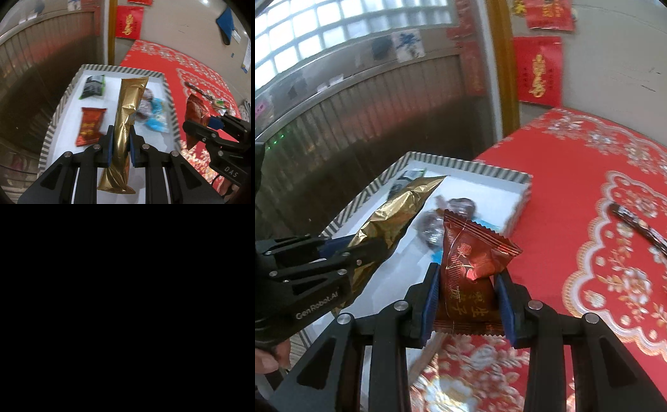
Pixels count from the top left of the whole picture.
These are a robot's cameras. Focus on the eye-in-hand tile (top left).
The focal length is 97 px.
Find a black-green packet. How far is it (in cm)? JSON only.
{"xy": [94, 88], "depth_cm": 19.9}
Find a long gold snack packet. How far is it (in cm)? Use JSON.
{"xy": [127, 113], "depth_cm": 11.2}
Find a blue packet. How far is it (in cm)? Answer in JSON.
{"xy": [157, 116], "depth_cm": 17.3}
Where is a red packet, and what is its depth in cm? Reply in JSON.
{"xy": [90, 125], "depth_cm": 14.8}
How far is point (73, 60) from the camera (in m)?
0.36
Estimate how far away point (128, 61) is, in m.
0.33
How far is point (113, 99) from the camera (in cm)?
21.8
